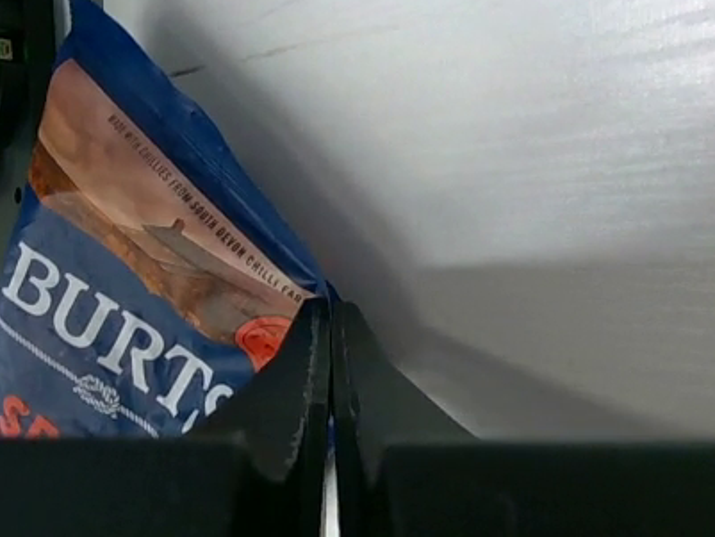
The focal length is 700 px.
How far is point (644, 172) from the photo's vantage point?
0.111 m

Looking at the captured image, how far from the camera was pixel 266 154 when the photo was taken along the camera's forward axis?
16.9cm

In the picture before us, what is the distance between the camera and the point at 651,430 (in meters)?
0.115

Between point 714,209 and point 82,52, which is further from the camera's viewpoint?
point 82,52

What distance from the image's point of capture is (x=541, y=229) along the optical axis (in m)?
0.124

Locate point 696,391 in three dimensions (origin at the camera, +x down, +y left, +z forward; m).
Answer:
(0.019, -0.052, 0.110)

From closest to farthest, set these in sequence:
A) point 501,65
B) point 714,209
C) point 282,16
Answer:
1. point 714,209
2. point 501,65
3. point 282,16

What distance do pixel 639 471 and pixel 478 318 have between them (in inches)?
3.94

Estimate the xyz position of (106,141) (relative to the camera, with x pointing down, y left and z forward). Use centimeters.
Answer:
(-3.2, 6.3, 17.1)

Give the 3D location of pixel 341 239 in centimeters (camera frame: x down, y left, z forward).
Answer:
(-0.6, 0.4, 15.5)

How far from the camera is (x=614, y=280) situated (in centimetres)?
11.6

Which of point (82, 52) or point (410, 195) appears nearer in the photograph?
point (410, 195)

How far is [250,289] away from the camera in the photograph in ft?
0.512

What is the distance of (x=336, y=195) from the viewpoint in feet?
0.509

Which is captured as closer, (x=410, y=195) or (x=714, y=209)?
(x=714, y=209)

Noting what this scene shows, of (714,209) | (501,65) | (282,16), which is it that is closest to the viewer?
(714,209)

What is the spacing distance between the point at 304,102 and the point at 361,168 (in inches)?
0.91

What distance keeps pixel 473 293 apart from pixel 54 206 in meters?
0.113

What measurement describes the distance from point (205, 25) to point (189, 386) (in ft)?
0.305

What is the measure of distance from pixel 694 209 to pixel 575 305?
25 millimetres

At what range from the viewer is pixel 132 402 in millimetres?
174

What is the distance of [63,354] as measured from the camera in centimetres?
18.3

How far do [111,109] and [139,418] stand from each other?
77 mm
